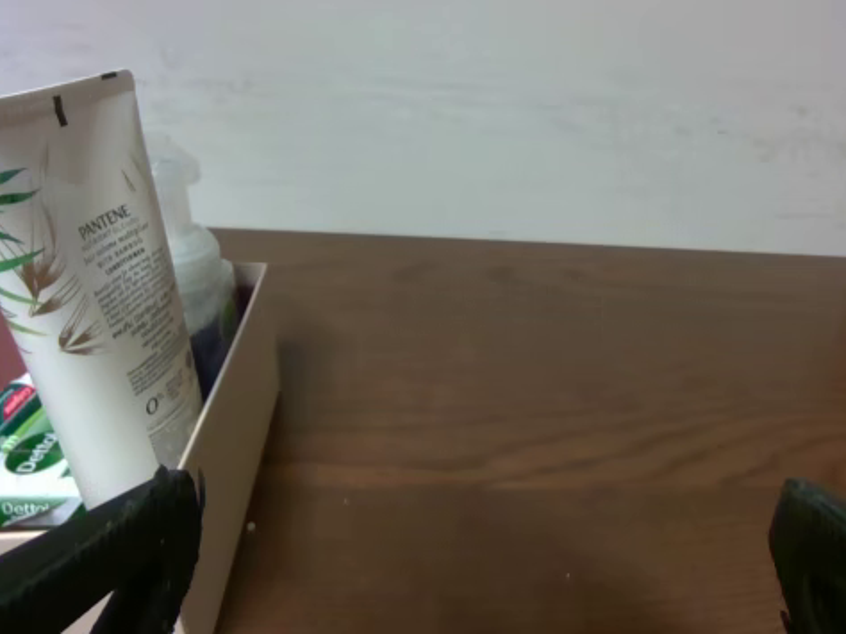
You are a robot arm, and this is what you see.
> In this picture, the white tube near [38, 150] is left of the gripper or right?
Left
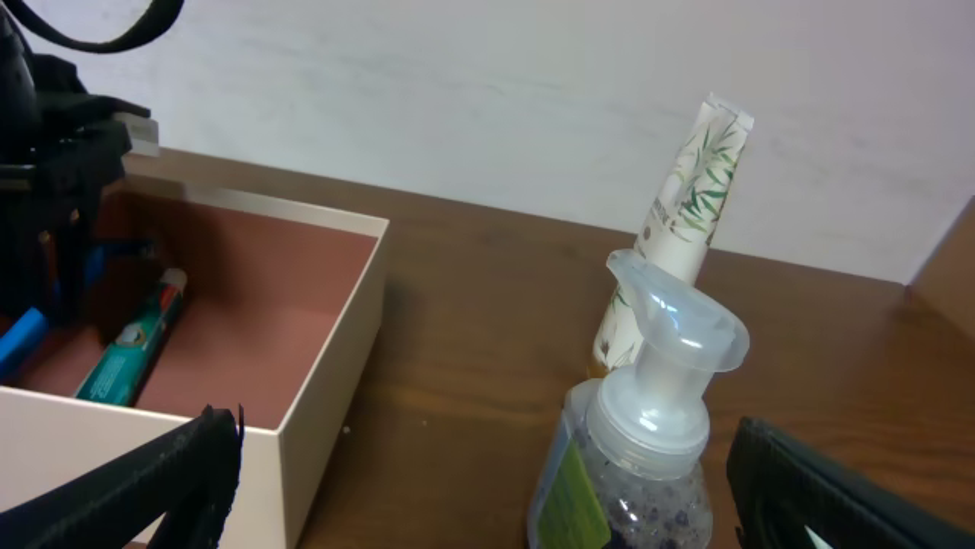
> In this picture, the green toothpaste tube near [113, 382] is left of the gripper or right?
Left
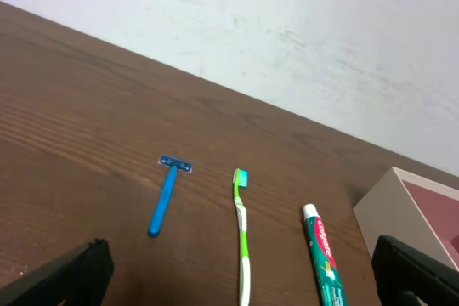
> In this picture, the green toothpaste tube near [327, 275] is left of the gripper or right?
Right
